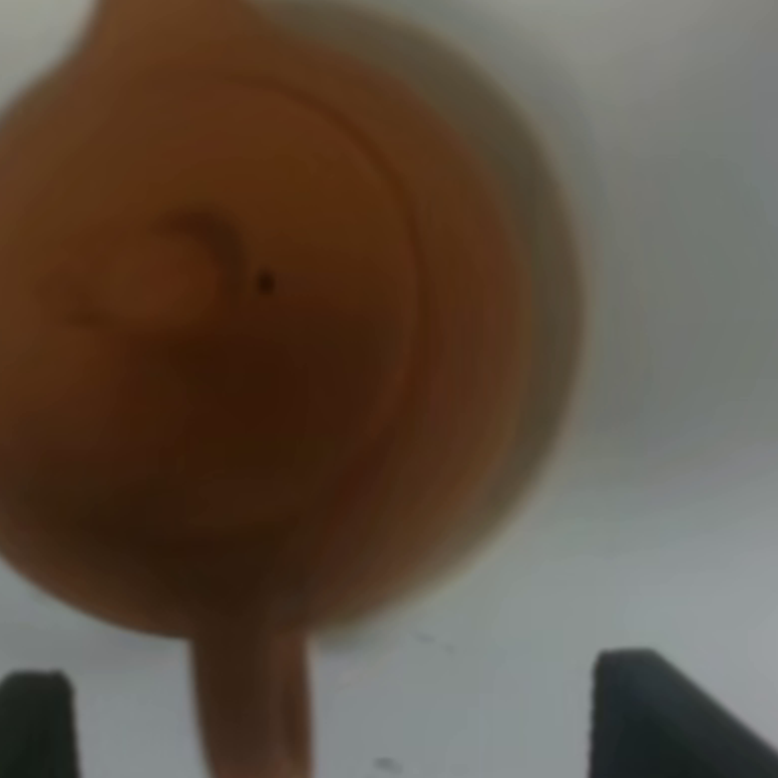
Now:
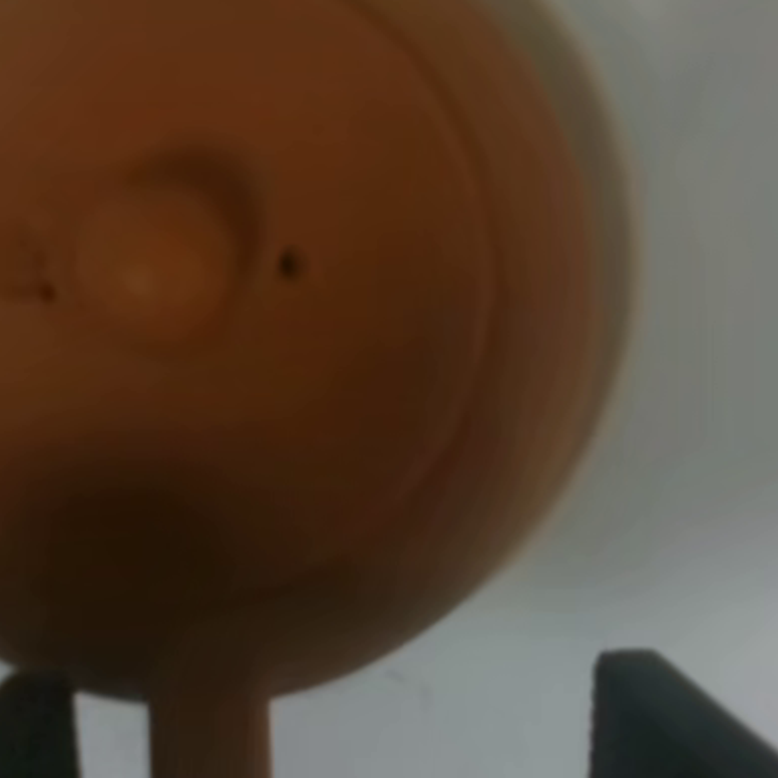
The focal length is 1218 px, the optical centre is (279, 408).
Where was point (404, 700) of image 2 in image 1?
[430, 659]
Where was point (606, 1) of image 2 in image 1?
[543, 68]
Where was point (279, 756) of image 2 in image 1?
[330, 713]
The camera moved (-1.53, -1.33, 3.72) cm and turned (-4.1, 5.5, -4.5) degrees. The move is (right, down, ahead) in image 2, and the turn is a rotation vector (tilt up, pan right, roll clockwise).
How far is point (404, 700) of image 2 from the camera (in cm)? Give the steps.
Same point in image 1: (430, 659)
Lens distortion: small
Without the rotation = (430, 659) rotated by (4.1, -5.5, 4.5) degrees = (295, 574)
Parallax in y = 574 - 700 = -126 px
Pixels from centre = 574 - 408 = 166 px
Depth = (focal length * move down - pixels from centre * move ahead) / parallax = (1218 * (-1.33) - 166 * 3.72) / (-126) = (-1619.94 - 617.52) / (-126) = -2237.46 / (-126) = 17.8 cm
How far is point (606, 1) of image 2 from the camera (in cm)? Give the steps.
Same point in image 1: (543, 68)
Lens distortion: small
Without the rotation = (543, 68) rotated by (4.1, -5.5, 4.5) degrees = (456, -4)
Parallax in x = 456 - 606 = -150 px
Pixels from centre = 456 - 279 = 177 px
Depth = (focal length * move right - pixels from centre * move ahead) / parallax = (1218 * (-1.53) - 177 * 3.72) / (-150) = (-1863.54 - 658.44) / (-150) = -2521.98 / (-150) = 16.8 cm
